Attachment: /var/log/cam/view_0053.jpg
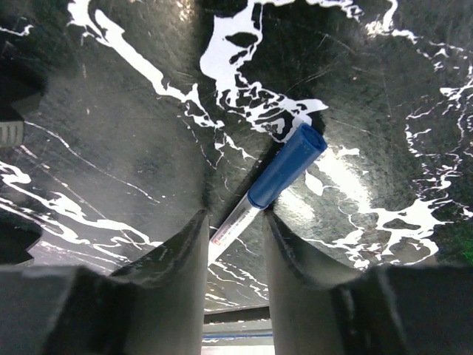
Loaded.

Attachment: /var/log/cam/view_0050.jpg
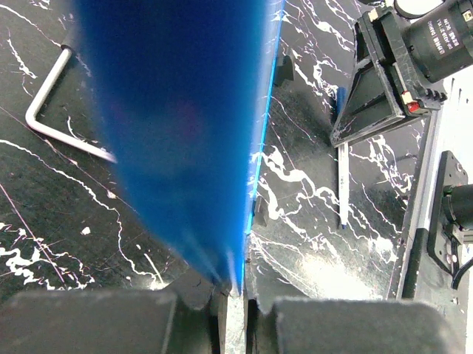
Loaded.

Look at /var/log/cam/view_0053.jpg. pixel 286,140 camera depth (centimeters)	10.7
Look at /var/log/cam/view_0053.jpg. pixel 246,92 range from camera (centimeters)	9.2
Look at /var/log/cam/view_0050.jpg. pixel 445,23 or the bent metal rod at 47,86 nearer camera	bent metal rod at 47,86
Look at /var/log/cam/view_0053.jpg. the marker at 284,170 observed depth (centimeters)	10.6
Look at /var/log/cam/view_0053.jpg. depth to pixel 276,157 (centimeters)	10.7
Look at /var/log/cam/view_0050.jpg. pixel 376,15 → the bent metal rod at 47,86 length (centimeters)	26.1
